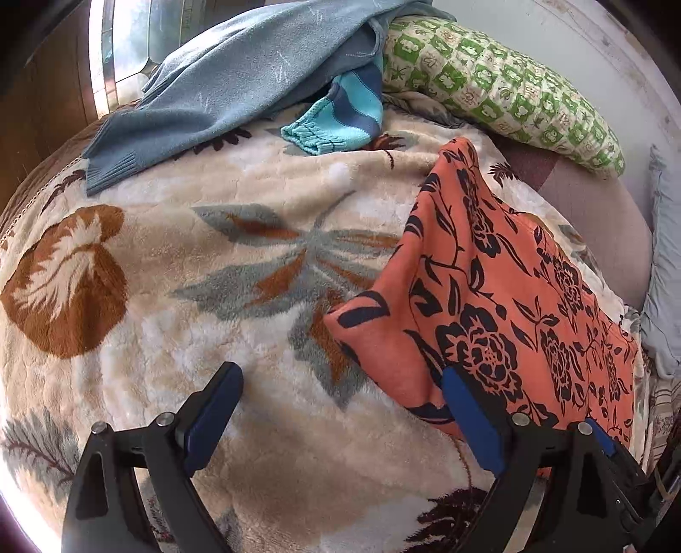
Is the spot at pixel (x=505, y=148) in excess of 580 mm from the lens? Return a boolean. False
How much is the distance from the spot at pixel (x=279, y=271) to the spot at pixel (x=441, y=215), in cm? 11.0 cm
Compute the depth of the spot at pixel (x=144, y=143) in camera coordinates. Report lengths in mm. 157 mm
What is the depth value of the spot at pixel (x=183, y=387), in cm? 10.2 cm
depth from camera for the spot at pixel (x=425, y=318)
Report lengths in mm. 130 mm
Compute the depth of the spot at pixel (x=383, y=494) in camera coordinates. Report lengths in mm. 100 mm
